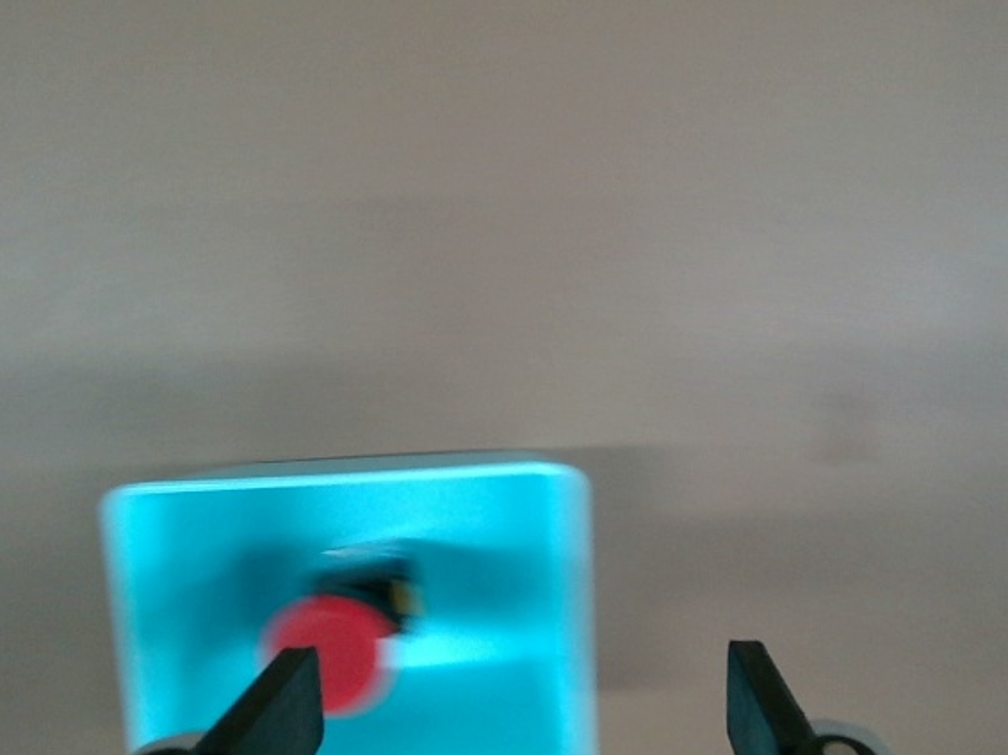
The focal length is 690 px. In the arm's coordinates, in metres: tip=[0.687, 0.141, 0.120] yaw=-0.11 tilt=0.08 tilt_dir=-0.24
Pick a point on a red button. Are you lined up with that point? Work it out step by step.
Red button: pixel (346, 631)
Going straight down, the gripper lands at: (524, 518)
Error right in the image: about -0.055 m
Error up in the image: about -0.011 m
Image right, in the arm's axes = (cos(yaw), sin(yaw)) = (cos(-0.11), sin(-0.11)) = (0.994, -0.110)
Image up, in the arm's axes = (-sin(yaw), cos(yaw)) = (0.110, 0.994)
Move = error right * image right + error up * image up = -0.055 * (0.994, -0.110) + (-0.011) * (0.110, 0.994) = (-0.056, -0.005) m
New position = tip + move = (0.687, 0.141) + (-0.056, -0.005) = (0.631, 0.136) m
Length of the move = sqrt((-0.056)^2 + (-0.005)^2) = 0.056 m
Lined up (within 0.02 m)? 0.056 >= 0.02, so no
